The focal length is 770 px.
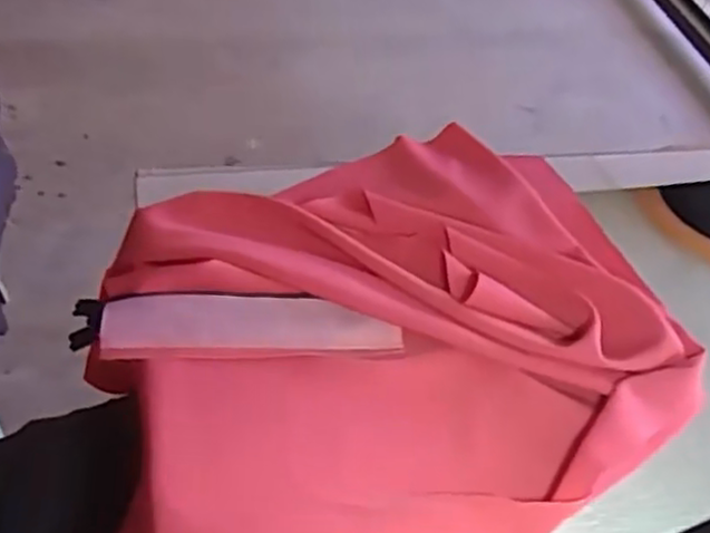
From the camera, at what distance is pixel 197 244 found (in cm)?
50.4

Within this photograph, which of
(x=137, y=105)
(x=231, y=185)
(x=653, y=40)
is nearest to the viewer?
(x=231, y=185)

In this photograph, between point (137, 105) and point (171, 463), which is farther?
point (137, 105)

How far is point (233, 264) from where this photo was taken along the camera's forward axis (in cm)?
49.4

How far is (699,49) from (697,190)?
1.81 metres

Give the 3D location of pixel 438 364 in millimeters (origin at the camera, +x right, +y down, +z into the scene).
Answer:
(51, 60, 477)

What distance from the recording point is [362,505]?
0.41 meters

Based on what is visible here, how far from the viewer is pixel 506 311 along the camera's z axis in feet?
1.63

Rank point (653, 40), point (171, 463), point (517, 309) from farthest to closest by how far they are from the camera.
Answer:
point (653, 40) > point (517, 309) > point (171, 463)

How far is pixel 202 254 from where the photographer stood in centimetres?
49.8

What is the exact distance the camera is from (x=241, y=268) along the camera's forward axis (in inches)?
19.46

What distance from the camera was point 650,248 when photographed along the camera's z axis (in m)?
0.62

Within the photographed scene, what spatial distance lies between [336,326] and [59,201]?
3.991 feet

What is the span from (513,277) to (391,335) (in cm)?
9.3

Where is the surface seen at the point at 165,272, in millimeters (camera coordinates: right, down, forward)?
(-121, 4, 489)

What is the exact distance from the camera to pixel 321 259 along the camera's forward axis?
0.51 metres

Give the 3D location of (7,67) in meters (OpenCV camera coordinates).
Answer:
(-0.811, -0.464, 1.762)

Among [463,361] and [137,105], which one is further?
[137,105]

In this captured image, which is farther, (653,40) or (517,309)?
(653,40)

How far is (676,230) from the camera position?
2.020 ft

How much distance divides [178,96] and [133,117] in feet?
0.39

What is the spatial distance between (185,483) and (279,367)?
0.301ft

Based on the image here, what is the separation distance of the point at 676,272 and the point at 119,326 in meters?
0.42
